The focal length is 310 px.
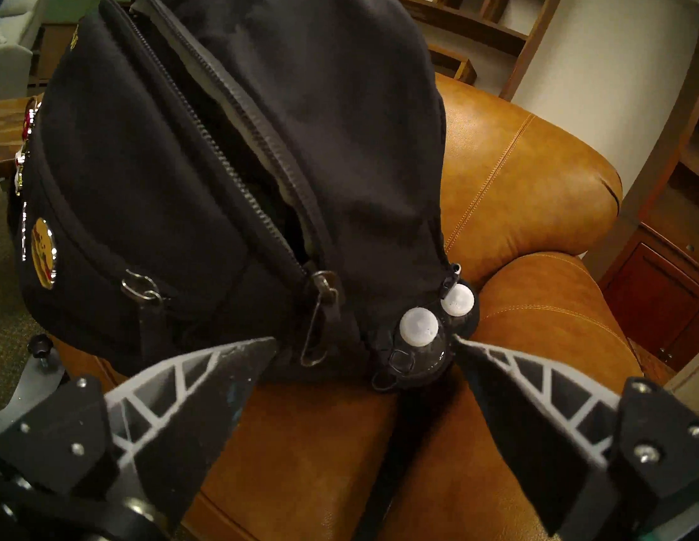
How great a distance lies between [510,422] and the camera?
0.08 meters

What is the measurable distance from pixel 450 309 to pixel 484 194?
0.48 metres

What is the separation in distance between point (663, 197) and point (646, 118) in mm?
448

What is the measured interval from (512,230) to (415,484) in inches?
22.08

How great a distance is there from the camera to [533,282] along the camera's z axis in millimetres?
482

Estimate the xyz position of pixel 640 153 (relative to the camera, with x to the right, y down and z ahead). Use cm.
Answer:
(141.3, -56.0, 118.7)

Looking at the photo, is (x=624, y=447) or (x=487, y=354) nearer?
(x=624, y=447)

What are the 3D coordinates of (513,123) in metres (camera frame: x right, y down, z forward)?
(0.374, -0.336, 0.639)

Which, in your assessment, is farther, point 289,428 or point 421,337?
point 289,428

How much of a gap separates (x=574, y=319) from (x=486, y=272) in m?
0.31

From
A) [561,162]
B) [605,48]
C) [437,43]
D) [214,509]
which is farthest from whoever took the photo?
[437,43]

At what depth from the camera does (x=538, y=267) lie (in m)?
0.55

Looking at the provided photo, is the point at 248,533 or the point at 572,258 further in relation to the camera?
the point at 572,258

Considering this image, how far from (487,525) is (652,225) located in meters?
1.45

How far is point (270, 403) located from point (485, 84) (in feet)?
5.88

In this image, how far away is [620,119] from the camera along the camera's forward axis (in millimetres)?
1190

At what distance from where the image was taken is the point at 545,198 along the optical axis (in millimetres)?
606

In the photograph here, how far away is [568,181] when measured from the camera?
1.954 ft

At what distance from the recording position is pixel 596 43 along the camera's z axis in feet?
3.70

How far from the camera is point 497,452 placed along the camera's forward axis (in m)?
0.20

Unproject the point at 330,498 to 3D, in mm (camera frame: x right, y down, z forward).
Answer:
(-18, 203, 255)

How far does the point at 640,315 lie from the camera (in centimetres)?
107.3

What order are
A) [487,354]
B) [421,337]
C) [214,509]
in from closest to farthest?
1. [487,354]
2. [421,337]
3. [214,509]
